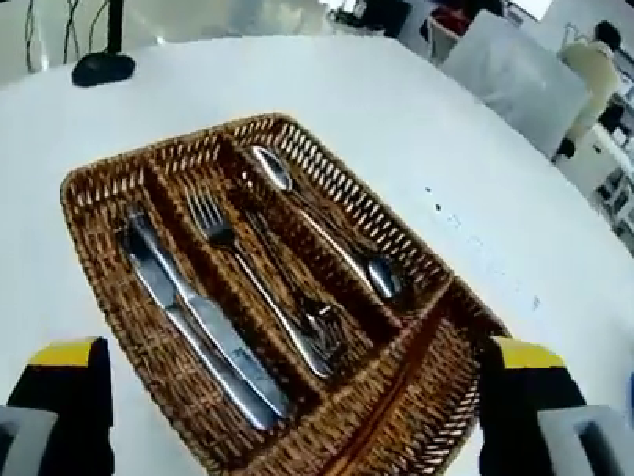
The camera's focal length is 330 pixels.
As seen in the photo, which lies farther from the camera: the spot at 396,104 or the spot at 115,233?
(A) the spot at 396,104 (B) the spot at 115,233
=> A
Is the distance from the camera to the spot at 548,225 smaller than the distance from the camera to the spot at 520,313?
(A) Yes (B) No
=> B
Work out how far the spot at 349,387 is from the camera's viewpoint.
(A) 13.9 cm (B) 20.2 cm
=> B
checking depth order, the spot at 43,157 or the spot at 18,308 nearer the camera?
(A) the spot at 18,308 (B) the spot at 43,157
=> A
